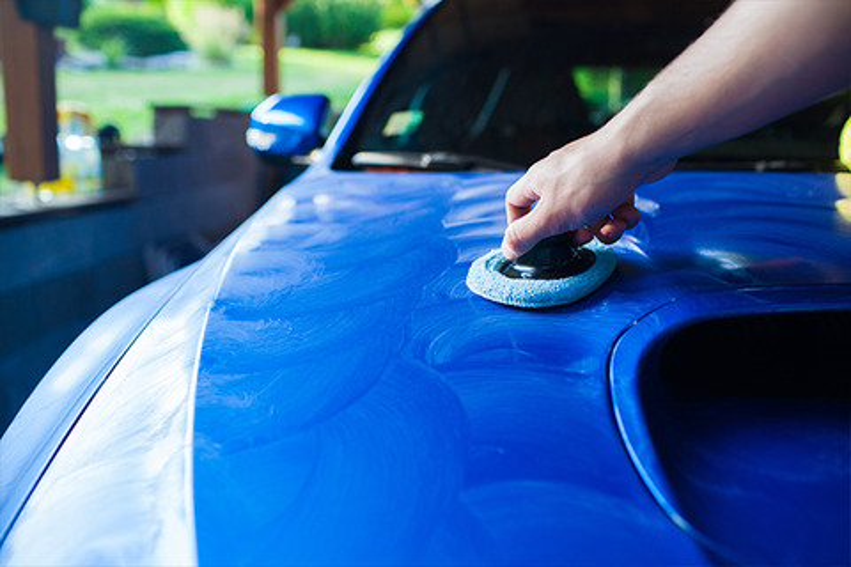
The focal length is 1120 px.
Does the gap between the lens and the car side mirror at (288, 124) exceed 20 feet?
Answer: No.
Roughly how much farther back than the spot at pixel (821, 36) is the spot at pixel (504, 69) in feet?
Answer: Approximately 5.2 feet.
Give an estimate of the distance between the spot at pixel (504, 69) and the car side mirror at (288, 124). I need it in feet.
Answer: Approximately 2.0 feet.
Camera-wise, the spot at pixel (291, 335) or the spot at pixel (481, 52), which is closer?
Answer: The spot at pixel (291, 335).
Please estimate how far the spot at pixel (481, 52) lies from the spot at pixel (821, 36). I need it in feet.
Answer: Approximately 5.1 feet.
